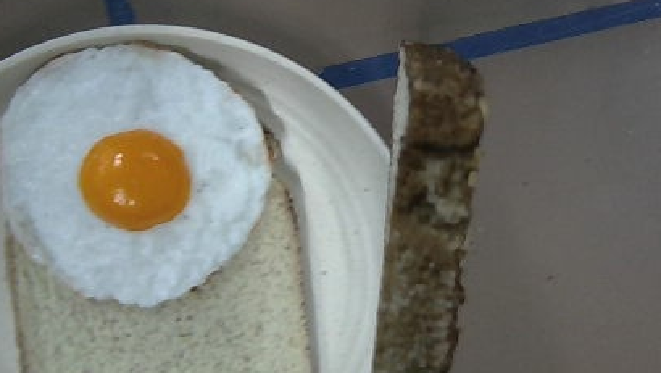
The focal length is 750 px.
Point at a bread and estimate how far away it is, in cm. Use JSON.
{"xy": [439, 91], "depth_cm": 15.8}
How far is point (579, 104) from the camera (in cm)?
33.2
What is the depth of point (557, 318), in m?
0.339
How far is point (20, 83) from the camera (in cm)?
25.4
